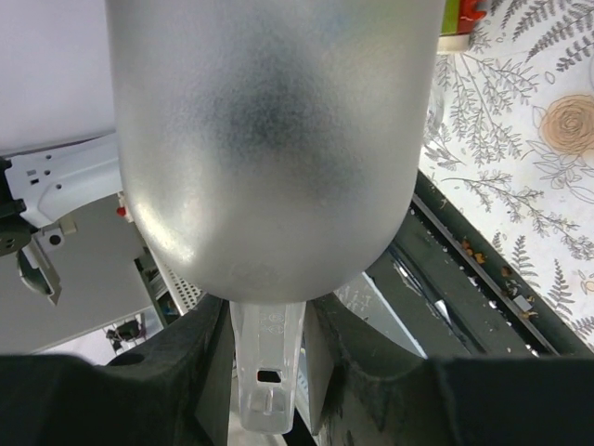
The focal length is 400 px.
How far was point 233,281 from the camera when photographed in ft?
0.288

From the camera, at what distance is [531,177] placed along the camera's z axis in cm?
31.2

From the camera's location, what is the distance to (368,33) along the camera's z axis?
72 mm

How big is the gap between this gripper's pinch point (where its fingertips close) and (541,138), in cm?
25.2

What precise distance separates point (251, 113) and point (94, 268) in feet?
7.905

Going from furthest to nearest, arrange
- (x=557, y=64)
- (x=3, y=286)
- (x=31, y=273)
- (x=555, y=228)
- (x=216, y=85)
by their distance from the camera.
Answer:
(x=3, y=286), (x=31, y=273), (x=555, y=228), (x=557, y=64), (x=216, y=85)

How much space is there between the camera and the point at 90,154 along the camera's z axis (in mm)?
419

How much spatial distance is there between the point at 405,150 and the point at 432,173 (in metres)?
0.316

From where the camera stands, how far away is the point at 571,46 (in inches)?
10.57

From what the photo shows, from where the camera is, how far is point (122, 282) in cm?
223.4

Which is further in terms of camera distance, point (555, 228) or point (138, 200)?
point (555, 228)

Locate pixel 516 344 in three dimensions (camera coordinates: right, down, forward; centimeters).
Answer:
(19.4, 10.8, 36.4)

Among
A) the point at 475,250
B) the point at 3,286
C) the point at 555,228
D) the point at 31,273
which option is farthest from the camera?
the point at 3,286

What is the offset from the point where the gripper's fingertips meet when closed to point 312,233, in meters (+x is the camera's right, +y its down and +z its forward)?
(0.013, -0.018, -0.065)

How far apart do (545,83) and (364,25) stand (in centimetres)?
27.5

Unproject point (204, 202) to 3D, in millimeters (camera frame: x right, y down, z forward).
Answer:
(-19, -4, 80)

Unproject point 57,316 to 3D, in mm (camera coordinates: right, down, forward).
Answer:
(-1271, 494, 2033)

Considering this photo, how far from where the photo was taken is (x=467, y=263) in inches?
15.44

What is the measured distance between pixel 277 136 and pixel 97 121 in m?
0.771

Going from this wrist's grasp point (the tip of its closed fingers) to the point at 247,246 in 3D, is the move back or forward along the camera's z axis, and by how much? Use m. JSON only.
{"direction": "back", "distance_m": 0.065}

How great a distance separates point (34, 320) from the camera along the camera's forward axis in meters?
1.983

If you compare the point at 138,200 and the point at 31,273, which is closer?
the point at 138,200

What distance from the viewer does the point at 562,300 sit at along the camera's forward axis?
12.61 inches

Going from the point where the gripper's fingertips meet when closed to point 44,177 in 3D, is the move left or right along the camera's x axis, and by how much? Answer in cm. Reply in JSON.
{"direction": "left", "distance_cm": 24.9}

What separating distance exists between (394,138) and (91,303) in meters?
2.385

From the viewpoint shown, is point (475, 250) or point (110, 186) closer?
point (475, 250)
